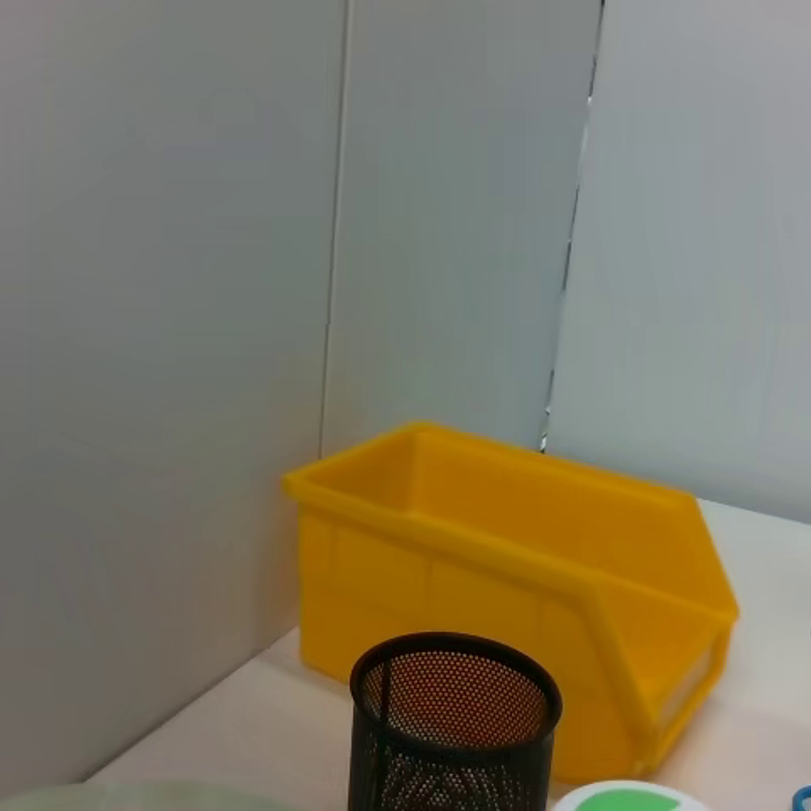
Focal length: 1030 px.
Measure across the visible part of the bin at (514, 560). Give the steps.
Physical size ≈ 24.2 cm
Opposite edges: (297, 552), (723, 668)
Size in the image = sqrt((723 - 297)^2 + (668 - 552)^2) = 442 px
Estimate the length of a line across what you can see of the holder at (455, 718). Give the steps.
Physical size ≈ 7.7 cm
Opposite edges: (353, 721), (558, 721)
Size in the image = 558 - 353 = 205 px
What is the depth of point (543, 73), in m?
0.799
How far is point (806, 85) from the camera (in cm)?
81.3
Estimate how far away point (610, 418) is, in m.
0.956
